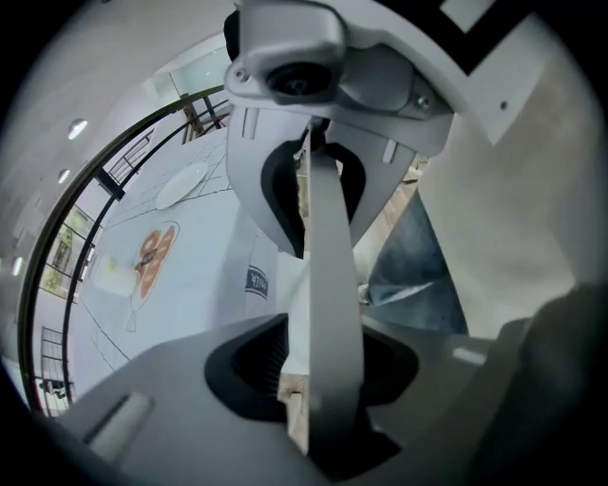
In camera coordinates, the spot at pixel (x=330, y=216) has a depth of 2.9 inches.
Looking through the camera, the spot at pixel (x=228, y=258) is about 6.4 inches away.
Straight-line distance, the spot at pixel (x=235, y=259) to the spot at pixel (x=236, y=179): 5.1 inches.
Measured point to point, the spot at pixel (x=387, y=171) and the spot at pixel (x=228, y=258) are 7.0 inches apart.
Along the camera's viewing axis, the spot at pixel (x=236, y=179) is 2.8 inches out.
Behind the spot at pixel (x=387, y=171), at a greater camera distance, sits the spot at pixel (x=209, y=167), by 8.2 inches.
